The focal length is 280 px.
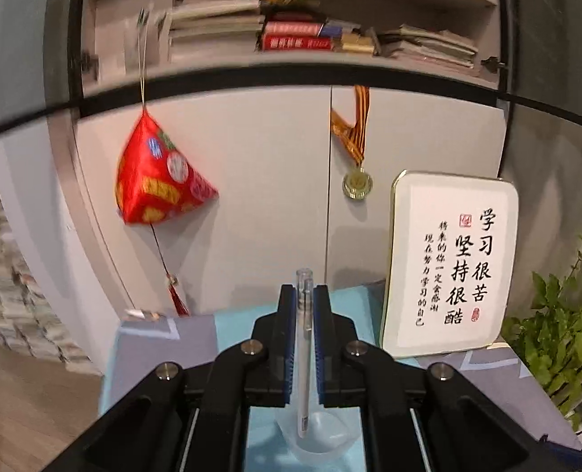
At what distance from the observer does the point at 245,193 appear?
53.8 cm

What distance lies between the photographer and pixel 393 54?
54.5 centimetres

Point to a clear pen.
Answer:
(304, 335)

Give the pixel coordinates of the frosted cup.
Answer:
(313,433)

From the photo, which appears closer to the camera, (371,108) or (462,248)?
(462,248)

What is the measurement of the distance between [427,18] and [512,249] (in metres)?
0.783

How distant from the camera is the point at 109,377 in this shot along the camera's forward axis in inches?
11.33

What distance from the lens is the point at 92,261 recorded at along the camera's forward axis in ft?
1.623

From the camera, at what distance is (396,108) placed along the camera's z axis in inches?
19.49

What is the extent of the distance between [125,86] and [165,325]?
436mm

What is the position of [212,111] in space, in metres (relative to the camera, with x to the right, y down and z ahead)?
(-0.143, -0.220, 0.442)

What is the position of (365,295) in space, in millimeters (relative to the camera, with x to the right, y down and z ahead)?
(121, 99, 431)

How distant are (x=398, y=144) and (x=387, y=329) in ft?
1.316

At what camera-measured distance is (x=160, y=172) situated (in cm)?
37.9

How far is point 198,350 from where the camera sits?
34.7cm

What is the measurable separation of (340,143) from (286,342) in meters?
0.495

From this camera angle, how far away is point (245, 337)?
37.1 cm

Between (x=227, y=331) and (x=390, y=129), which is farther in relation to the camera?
(x=390, y=129)

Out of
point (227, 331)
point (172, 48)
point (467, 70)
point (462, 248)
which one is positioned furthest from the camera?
point (467, 70)
